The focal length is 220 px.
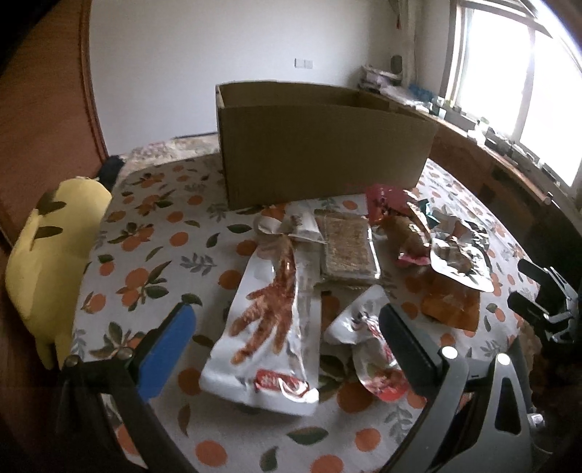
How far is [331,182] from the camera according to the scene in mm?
274

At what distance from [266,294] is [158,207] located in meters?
0.200

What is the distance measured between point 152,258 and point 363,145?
270mm

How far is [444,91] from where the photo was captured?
125.2cm

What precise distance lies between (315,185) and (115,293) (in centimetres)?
25.7

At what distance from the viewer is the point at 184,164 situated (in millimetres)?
345

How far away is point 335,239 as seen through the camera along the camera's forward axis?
8.23 inches

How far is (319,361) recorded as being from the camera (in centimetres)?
14.7

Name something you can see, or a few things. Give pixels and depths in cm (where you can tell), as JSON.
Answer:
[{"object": "long silver chicken-feet pack", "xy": [266, 320], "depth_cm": 14.7}, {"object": "open cardboard box", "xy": [320, 153], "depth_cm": 23.6}, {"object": "yellow plush toy", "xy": [55, 247]}]

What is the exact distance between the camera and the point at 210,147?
992mm

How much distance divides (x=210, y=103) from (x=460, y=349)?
210.0 cm

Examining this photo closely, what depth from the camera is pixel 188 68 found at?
1273mm

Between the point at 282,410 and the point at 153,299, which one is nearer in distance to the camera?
the point at 282,410

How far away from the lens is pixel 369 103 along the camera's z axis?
38.1 cm

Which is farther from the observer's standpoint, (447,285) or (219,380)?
(447,285)

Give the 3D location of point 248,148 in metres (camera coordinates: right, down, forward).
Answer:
(-0.040, -0.092, 0.207)

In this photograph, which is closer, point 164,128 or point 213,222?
point 213,222

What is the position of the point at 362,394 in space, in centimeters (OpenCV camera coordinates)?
(5.3, 11.1, 12.8)
